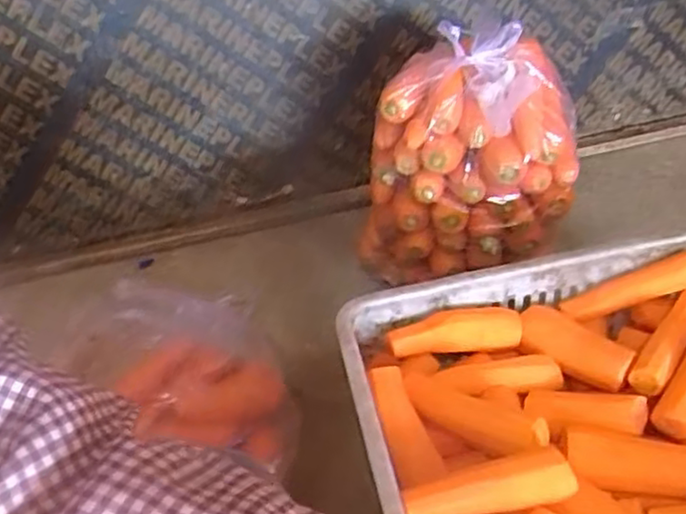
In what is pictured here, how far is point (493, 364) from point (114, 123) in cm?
70.6

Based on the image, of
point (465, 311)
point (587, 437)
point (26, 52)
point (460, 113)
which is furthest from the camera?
point (26, 52)

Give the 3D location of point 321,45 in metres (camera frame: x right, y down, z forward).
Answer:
(-0.032, -0.313, 1.065)

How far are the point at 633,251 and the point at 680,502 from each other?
0.740 ft

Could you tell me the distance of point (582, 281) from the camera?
671 millimetres

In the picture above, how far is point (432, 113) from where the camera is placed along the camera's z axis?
0.771m

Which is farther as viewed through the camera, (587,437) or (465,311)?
(465,311)

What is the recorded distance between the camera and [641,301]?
2.153 feet

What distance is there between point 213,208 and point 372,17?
0.375 meters

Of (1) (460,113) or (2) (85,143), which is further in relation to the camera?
(2) (85,143)

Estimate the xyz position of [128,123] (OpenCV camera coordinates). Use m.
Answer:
(-0.319, -0.198, 1.070)

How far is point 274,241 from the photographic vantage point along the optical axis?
1105 millimetres

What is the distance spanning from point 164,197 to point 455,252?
1.596 ft

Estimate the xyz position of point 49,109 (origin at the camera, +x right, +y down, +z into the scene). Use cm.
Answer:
(-42.4, -21.4, 104.4)

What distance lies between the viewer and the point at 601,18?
1.068 meters

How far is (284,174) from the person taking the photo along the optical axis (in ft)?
3.699

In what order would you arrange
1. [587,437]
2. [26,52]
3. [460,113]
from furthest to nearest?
[26,52] > [460,113] > [587,437]

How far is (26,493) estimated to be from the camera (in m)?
0.226

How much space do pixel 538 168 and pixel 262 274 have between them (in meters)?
0.458

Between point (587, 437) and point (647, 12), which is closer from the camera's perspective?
point (587, 437)

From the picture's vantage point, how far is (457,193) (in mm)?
791

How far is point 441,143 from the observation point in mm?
796

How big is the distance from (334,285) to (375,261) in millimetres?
93
